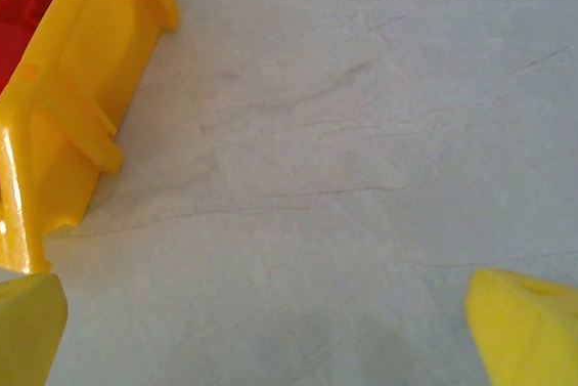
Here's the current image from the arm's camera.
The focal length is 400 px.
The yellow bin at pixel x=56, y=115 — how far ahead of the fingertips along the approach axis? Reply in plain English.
The remaining forward travel before the fingers are even with the yellow bin at pixel x=56, y=115 is 2.4 in.

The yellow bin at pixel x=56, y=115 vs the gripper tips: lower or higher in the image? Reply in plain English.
In the image, the yellow bin at pixel x=56, y=115 appears higher than the gripper tips.

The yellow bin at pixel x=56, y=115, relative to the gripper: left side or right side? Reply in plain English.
The lateral correction needed for the yellow bin at pixel x=56, y=115 is to the left.

